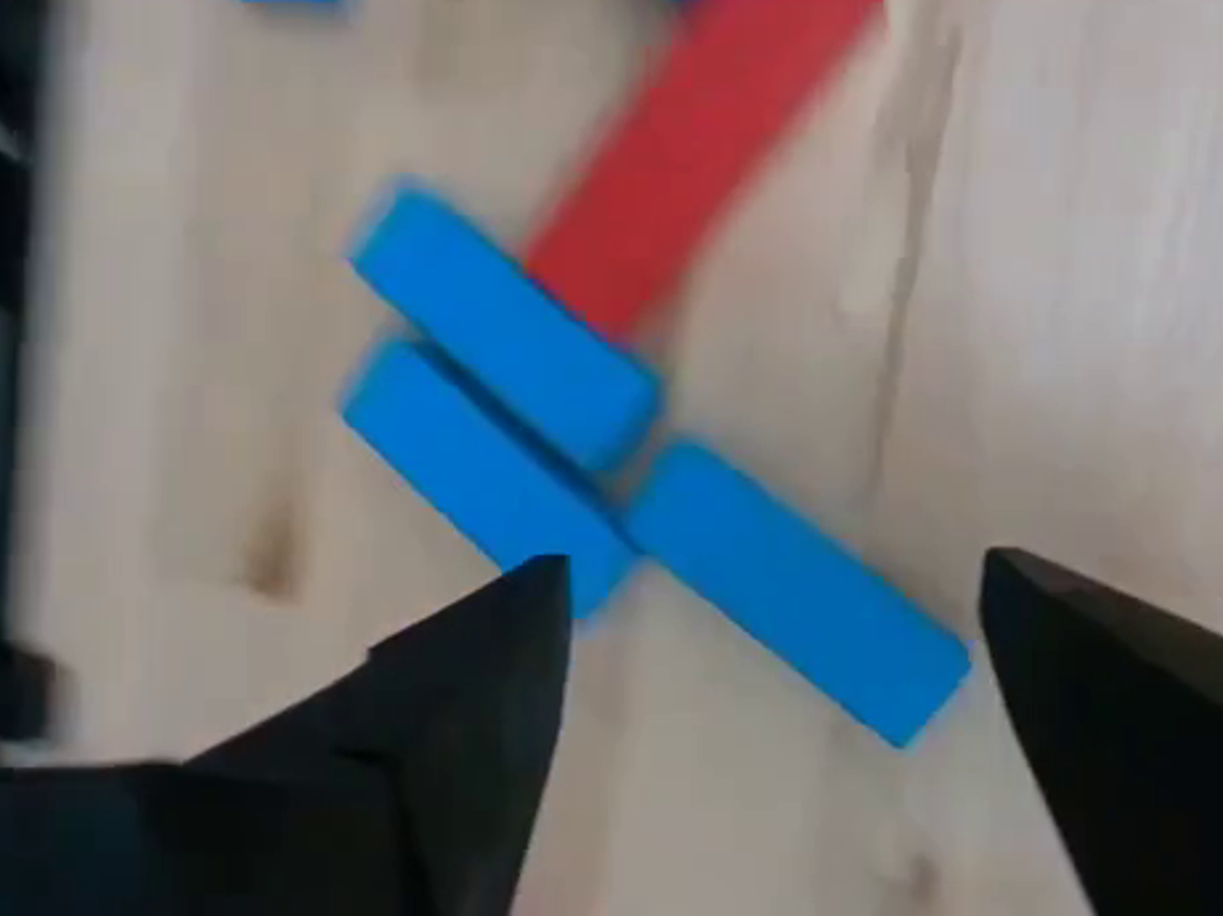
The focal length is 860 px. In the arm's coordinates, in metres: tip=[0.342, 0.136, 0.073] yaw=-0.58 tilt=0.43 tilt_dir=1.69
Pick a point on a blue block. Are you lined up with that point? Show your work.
Blue block: at (725, 534)
Going straight down, the gripper lands at: (846, 521)
Gap right in the image ≈ -0.023 m
Gap up in the image ≈ -0.002 m
Image right, in the arm's axes = (cos(yaw), sin(yaw)) = (cos(-0.58), sin(-0.58)) = (0.836, -0.548)
Image up, in the arm's axes = (-sin(yaw), cos(yaw)) = (0.548, 0.836)
Move = gap right * image right + gap up * image up = -0.023 * (0.836, -0.548) + (-0.002) * (0.548, 0.836) = (-0.020, 0.011) m
New position = tip + move = (0.342, 0.136) + (-0.020, 0.011) = (0.322, 0.147) m
Length of the move = sqrt((-0.020)^2 + 0.011^2) = 0.023 m
Lined up (within 0.02 m)? 0.023 >= 0.02, so no
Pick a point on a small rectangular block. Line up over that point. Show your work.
Small rectangular block: at (566, 381)
Going straight down, the gripper lands at: (846, 521)
Gap right in the image ≈ -0.057 m
Gap up in the image ≈ 0.029 m
Image right, in the arm's axes = (cos(yaw), sin(yaw)) = (cos(-0.58), sin(-0.58)) = (0.836, -0.548)
Image up, in the arm's axes = (-sin(yaw), cos(yaw)) = (0.548, 0.836)
Move = gap right * image right + gap up * image up = -0.057 * (0.836, -0.548) + 0.029 * (0.548, 0.836) = (-0.032, 0.055) m
New position = tip + move = (0.342, 0.136) + (-0.032, 0.055) = (0.310, 0.191) m
Length of the move = sqrt((-0.032)^2 + 0.055^2) = 0.064 m
Already lined up (within 0.02 m)? 0.064 >= 0.02, so no
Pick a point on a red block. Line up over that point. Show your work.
Red block: at (778, 17)
Going straight down, the gripper lands at: (846, 521)
Gap right in the image ≈ -0.012 m
Gap up in the image ≈ 0.099 m
Image right, in the arm's axes = (cos(yaw), sin(yaw)) = (cos(-0.58), sin(-0.58)) = (0.836, -0.548)
Image up, in the arm's axes = (-sin(yaw), cos(yaw)) = (0.548, 0.836)
Move = gap right * image right + gap up * image up = -0.012 * (0.836, -0.548) + 0.099 * (0.548, 0.836) = (0.044, 0.089) m
New position = tip + move = (0.342, 0.136) + (0.044, 0.089) = (0.386, 0.225) m
Length of the move = sqrt(0.044^2 + 0.089^2) = 0.099 m
Already lined up (within 0.02 m)? 0.099 >= 0.02, so no
